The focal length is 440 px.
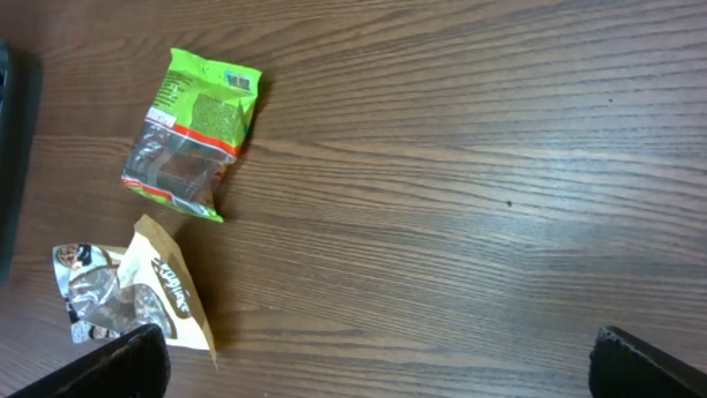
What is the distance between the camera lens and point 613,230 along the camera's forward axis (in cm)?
30.2

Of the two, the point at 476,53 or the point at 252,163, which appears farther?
the point at 252,163

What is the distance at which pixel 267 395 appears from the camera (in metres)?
0.43

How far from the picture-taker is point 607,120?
0.31 m

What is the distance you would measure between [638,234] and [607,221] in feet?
0.07

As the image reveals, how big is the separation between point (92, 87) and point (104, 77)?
0.97 inches

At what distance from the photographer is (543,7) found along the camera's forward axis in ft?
1.08

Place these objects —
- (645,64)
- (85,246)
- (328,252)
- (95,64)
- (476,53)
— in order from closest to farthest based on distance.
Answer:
(645,64)
(476,53)
(328,252)
(85,246)
(95,64)

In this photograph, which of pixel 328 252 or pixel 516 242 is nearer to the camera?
pixel 516 242

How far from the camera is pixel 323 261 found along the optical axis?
408mm

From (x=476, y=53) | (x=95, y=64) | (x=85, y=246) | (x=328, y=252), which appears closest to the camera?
(x=476, y=53)

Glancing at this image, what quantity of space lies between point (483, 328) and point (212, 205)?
28.4 cm

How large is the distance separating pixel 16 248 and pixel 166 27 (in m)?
0.38

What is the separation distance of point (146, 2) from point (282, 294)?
392mm

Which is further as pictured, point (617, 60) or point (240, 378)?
point (240, 378)

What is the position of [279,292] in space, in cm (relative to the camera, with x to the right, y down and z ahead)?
(-7.0, 8.9, 42.7)

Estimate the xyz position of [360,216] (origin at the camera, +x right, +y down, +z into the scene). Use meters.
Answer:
(0.007, 0.015, 0.392)

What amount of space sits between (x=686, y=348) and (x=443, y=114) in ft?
0.79

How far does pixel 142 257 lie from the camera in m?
0.42

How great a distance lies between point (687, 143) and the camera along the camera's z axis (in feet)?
0.93

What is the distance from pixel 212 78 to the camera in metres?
0.46

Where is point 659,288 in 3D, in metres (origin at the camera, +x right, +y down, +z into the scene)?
(0.209, 0.061, 0.288)

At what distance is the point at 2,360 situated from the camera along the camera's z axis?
24.64 inches
